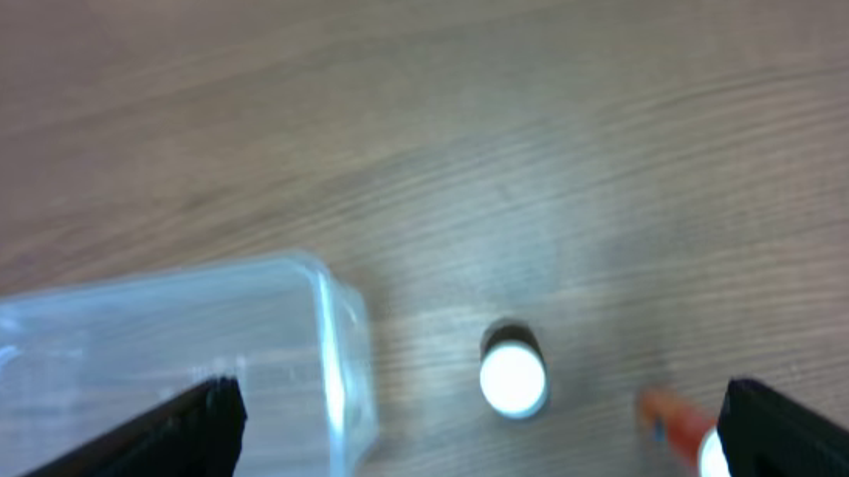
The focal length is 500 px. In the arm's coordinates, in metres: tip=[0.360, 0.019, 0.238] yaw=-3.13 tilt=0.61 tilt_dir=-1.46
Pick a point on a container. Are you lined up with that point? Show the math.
Container: pixel (98, 347)
Where the gripper would land if lowered straight down: (496, 354)
Offset right in the image ≈ -0.293 m
Offset up in the image ≈ -0.010 m
Image right, in the arm's axes = (cos(yaw), sin(yaw)) = (cos(-3.13), sin(-3.13)) = (-1.000, -0.012)
Image up, in the arm's axes = (-sin(yaw), cos(yaw)) = (0.012, -1.000)
Move = offset right × image right + offset up × image up = -0.293 × (-1.000, -0.012) + (-0.010) × (0.012, -1.000) = (0.293, 0.014) m
Target = tip + move = (0.360, 0.019) + (0.293, 0.014) = (0.653, 0.033) m
Length of the move = √(0.293² + 0.014²) = 0.293 m
Lined up (within 0.02 m)? 0.293 ≥ 0.02, so no
